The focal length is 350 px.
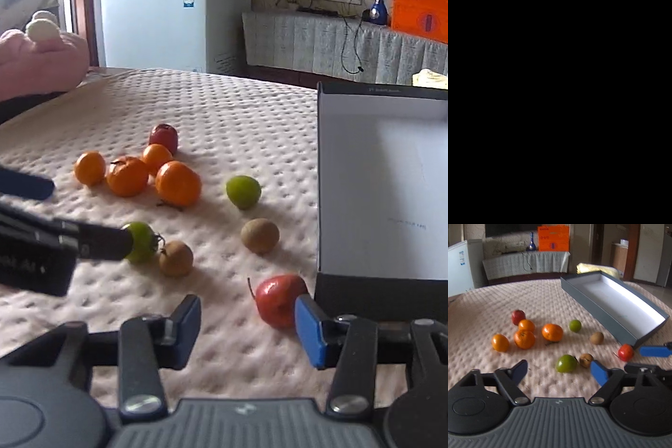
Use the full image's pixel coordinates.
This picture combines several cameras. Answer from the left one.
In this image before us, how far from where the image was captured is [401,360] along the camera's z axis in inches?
3.14

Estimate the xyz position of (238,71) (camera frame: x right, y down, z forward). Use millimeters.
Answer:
(80, -965, 2094)

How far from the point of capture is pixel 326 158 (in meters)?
0.323

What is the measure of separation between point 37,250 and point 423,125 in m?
0.408

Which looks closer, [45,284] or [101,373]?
[45,284]

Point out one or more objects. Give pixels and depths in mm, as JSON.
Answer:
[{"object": "blue bottle", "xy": [380, 2], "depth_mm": 1525}, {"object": "orange bag", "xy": [431, 2], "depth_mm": 1181}, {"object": "pink plush toy", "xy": [18, 62], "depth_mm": 488}, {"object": "red fruit", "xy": [280, 299], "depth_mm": 184}, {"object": "box", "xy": [431, 299], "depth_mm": 168}, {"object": "white fridge", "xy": [165, 9], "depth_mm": 1712}]

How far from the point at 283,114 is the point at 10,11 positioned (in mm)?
1183

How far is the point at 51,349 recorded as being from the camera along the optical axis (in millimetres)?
75

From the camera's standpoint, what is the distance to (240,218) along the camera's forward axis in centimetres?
28.3

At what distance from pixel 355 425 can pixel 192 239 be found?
0.721 feet

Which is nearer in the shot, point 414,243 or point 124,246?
point 124,246

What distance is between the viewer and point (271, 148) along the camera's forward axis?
38.5cm

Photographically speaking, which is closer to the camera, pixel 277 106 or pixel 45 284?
pixel 45 284

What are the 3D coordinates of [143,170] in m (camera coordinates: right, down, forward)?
(-0.072, -0.048, 0.307)

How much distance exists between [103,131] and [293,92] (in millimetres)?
315

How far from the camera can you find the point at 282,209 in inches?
11.46

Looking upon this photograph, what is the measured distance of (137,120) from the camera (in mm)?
465

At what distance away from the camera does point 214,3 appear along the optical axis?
5.427 feet
